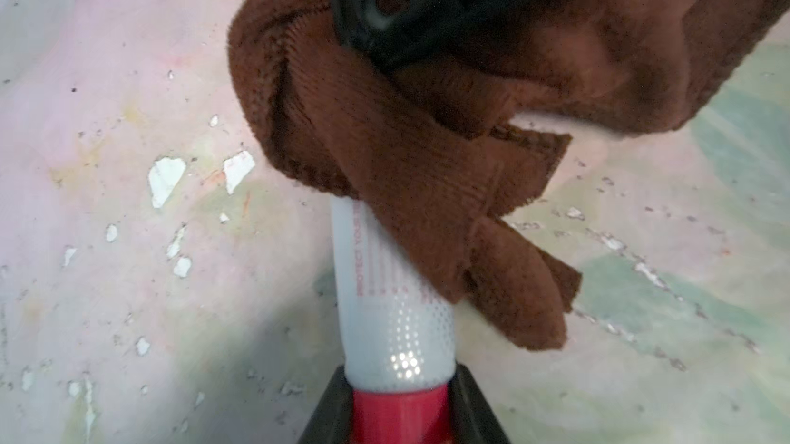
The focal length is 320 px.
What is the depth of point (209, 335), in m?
0.114
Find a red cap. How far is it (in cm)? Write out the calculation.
Pixel: (401, 423)
Endpoints: (352, 420), (450, 420)
Apparent size = 450 - 352 = 98 px
Real size: about 2.4 cm
Depth = focal length * real size / apparent size = 320 * 2.4 / 98 = 7.8 cm
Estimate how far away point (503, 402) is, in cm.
9.1
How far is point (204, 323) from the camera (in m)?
0.115
